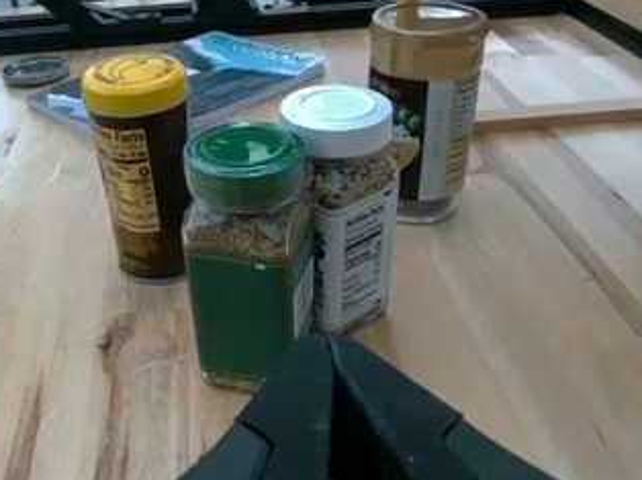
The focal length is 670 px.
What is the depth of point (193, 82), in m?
0.56
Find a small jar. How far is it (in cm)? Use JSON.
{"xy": [246, 158], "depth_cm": 23.1}
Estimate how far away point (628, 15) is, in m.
0.20
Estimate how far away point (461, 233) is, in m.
0.37
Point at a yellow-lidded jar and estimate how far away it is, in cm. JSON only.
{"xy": [135, 82], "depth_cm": 29.3}
